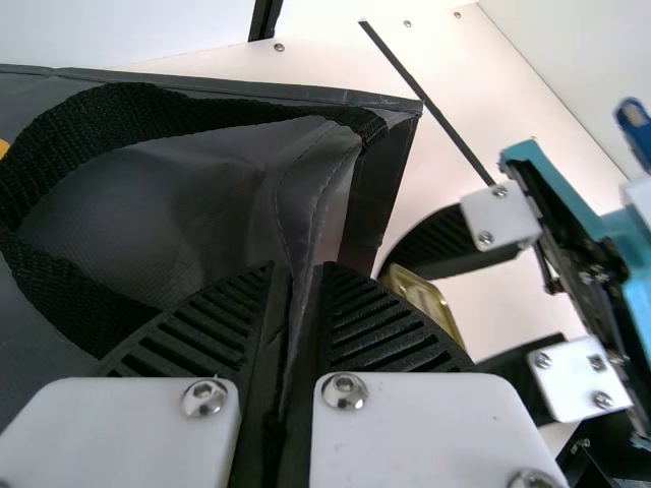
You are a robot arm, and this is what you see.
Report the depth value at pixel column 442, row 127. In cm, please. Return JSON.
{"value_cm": 56.6}
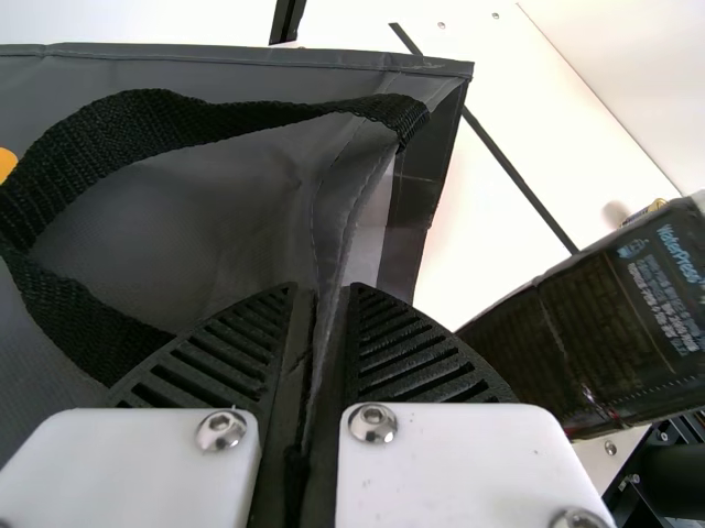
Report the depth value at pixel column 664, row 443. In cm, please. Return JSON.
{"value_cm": 46.1}
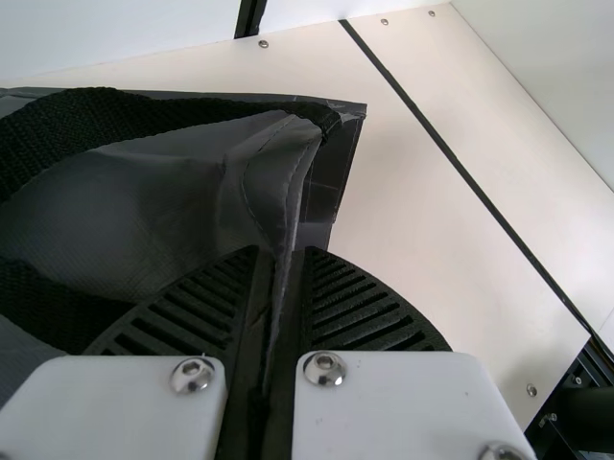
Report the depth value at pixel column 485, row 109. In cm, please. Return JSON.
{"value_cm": 63.8}
